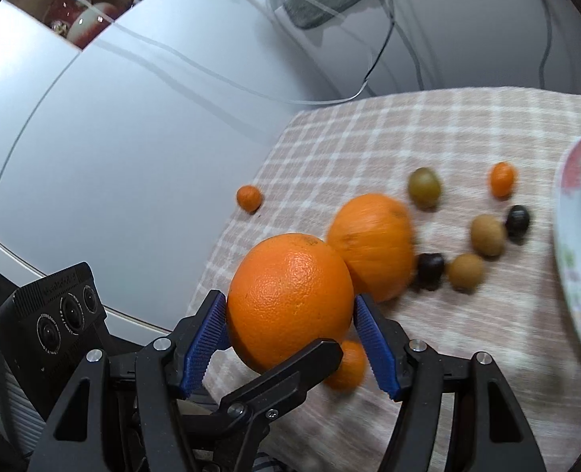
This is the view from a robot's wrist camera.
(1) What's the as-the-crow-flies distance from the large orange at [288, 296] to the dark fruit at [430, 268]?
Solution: Around 10.3 centimeters, point to point.
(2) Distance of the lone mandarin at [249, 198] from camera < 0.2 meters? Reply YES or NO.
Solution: NO
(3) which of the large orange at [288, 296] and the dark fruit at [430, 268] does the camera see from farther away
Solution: The dark fruit is the more distant one.
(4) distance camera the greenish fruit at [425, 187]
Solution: 16.6 centimeters.
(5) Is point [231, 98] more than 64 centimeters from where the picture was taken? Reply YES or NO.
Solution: NO
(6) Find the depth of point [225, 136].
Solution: I'd say 37.9 centimeters.
